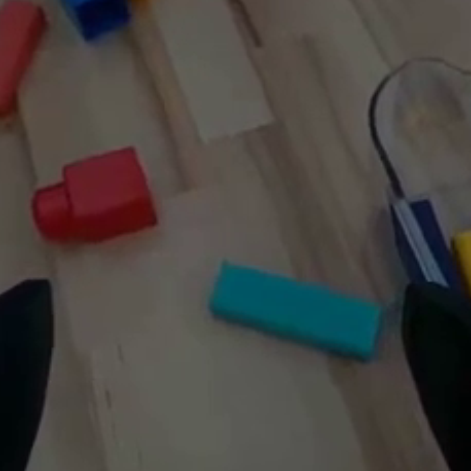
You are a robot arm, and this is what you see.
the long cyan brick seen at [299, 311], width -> 2.6 centimeters
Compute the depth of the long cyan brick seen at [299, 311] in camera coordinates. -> 30.4 centimeters
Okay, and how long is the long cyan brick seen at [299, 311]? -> 7.6 centimeters
